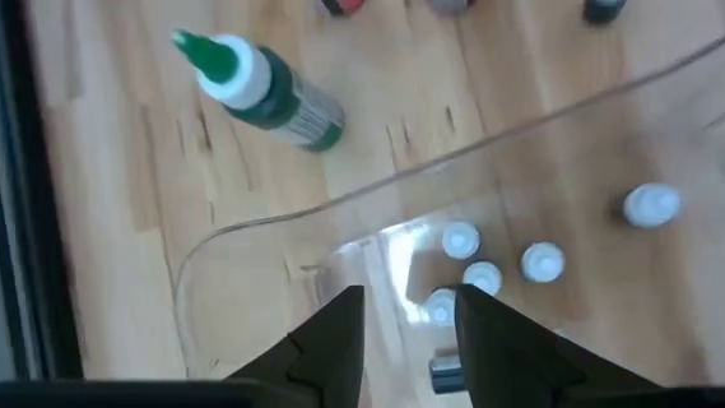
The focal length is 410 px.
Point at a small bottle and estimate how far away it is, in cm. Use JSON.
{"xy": [246, 77], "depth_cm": 16.6}
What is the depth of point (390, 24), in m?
0.248
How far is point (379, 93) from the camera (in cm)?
25.0
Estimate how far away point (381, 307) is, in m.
0.248
